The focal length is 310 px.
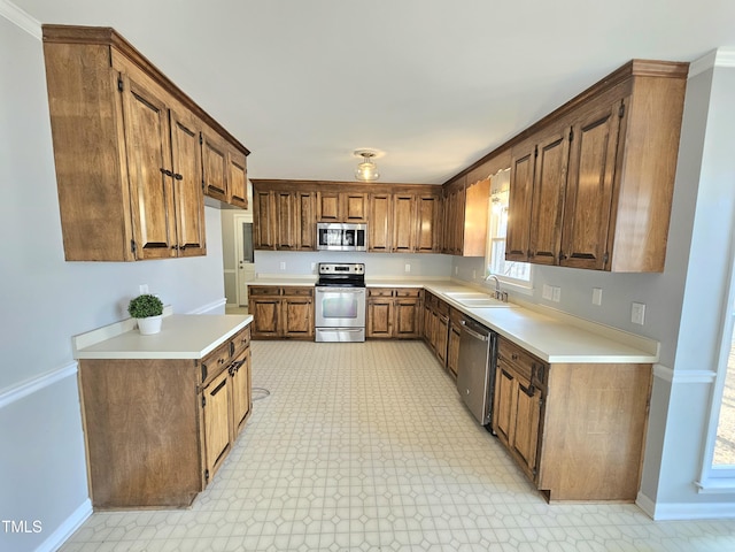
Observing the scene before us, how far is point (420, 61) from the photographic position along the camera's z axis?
1604 millimetres

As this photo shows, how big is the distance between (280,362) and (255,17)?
139 inches

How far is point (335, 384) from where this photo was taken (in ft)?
11.2

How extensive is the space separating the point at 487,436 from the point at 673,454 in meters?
1.13

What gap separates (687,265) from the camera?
1646 mm

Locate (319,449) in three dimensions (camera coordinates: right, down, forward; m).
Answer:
(-0.36, 1.30, 2.35)

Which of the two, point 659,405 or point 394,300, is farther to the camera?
point 394,300

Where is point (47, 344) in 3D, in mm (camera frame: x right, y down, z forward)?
(-1558, 333, 1524)

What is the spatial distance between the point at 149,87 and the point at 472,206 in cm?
343

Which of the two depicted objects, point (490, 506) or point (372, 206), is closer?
point (490, 506)

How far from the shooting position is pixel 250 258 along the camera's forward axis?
273 inches

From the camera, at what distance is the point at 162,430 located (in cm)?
176

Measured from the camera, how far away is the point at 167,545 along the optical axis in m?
1.58

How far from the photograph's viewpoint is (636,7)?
1.23 meters

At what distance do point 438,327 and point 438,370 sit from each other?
567 millimetres

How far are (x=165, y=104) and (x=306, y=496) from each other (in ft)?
8.28

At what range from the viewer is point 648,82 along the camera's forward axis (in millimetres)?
1639

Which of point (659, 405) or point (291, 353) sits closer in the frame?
point (659, 405)

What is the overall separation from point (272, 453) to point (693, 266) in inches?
111

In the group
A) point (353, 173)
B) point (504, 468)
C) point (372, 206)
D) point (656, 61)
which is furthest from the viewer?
point (372, 206)

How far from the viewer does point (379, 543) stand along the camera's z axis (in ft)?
5.28

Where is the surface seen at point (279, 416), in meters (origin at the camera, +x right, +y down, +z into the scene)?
(-0.78, 1.24, 2.76)

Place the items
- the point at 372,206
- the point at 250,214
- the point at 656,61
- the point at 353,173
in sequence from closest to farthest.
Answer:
the point at 656,61 → the point at 353,173 → the point at 372,206 → the point at 250,214
